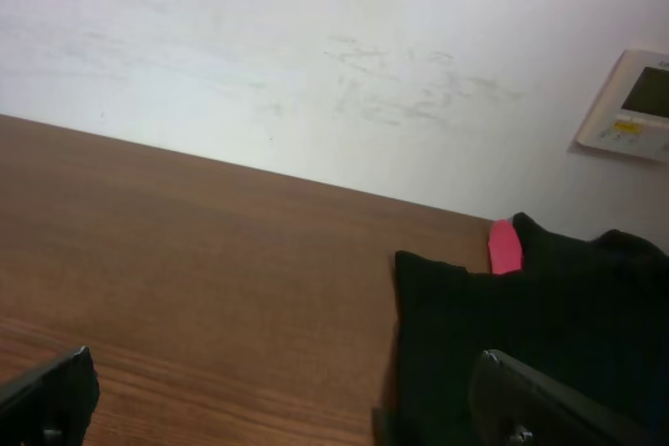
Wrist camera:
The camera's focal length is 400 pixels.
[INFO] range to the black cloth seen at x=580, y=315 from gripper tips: 43.6 centimetres.
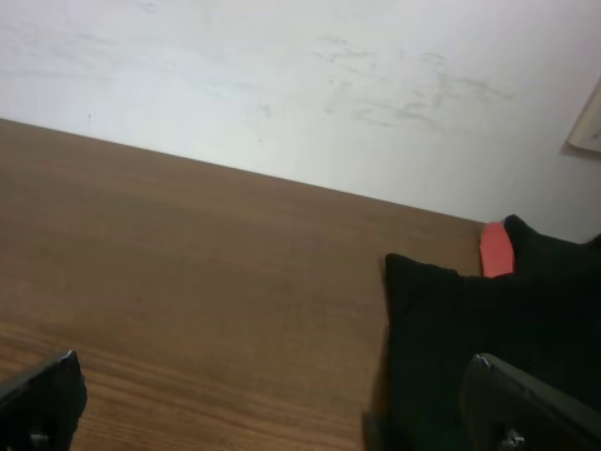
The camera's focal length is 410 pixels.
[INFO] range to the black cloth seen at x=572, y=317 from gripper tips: 43.7 centimetres.
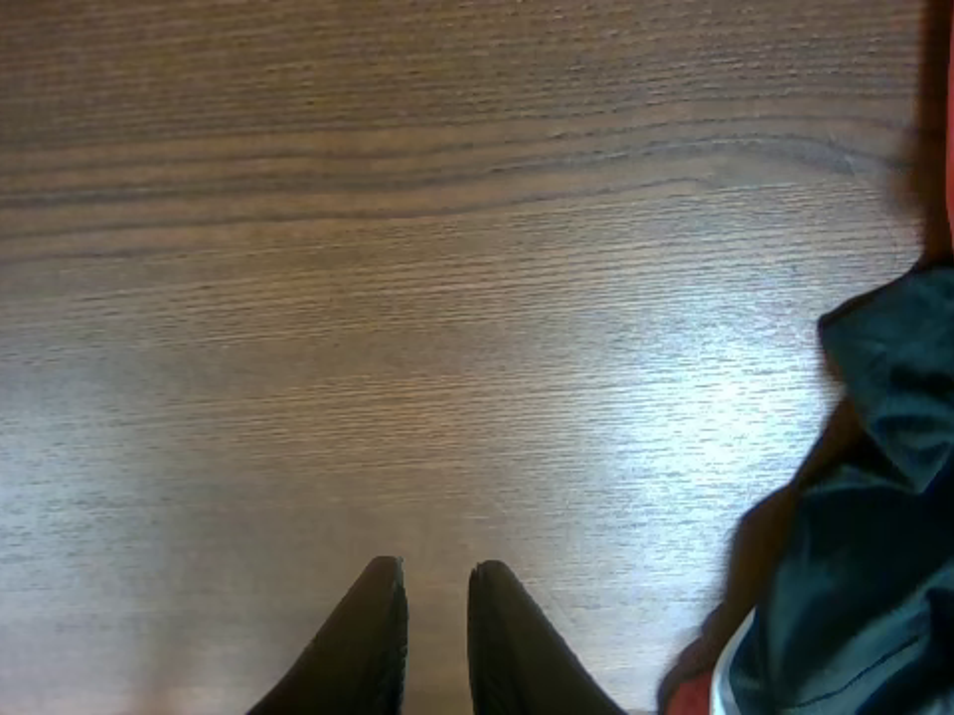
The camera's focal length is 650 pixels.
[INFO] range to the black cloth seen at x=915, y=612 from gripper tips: 24.9 centimetres.
